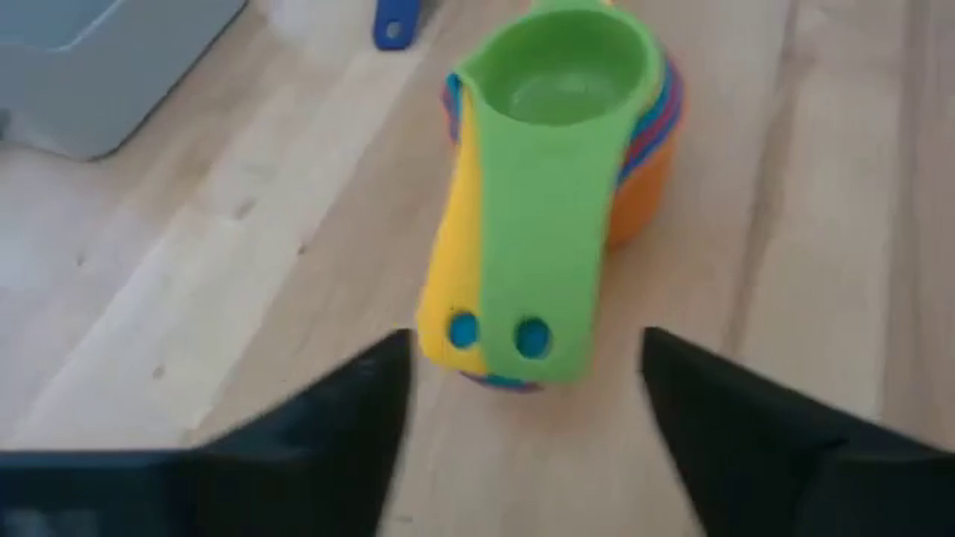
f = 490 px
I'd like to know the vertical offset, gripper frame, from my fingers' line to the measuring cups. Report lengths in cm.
In end-effector coordinates, the vertical delta from the gripper's pointing axis to the measuring cups is 3.5 cm up.
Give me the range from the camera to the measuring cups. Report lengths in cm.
From the viewpoint of this photo, the measuring cups are 15.1 cm away.
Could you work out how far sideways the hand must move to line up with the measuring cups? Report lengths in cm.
Measured sideways from the fingers, the position of the measuring cups is 1.4 cm right.
